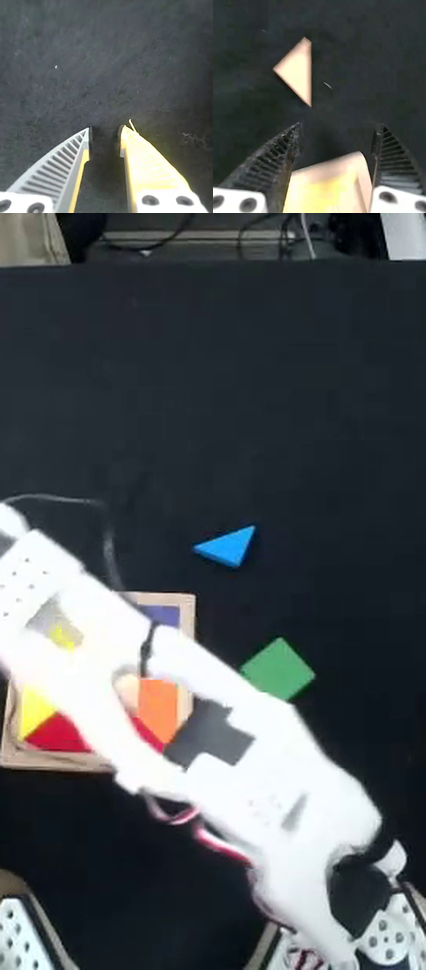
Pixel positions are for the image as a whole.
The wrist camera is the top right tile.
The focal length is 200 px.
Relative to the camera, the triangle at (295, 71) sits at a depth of 15 centimeters.
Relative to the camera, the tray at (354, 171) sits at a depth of 16 centimeters.
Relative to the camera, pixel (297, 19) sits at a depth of 14 centimeters.
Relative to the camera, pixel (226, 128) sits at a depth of 15 centimeters.
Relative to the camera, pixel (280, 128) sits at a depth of 16 centimeters.
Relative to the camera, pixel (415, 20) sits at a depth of 15 centimeters.
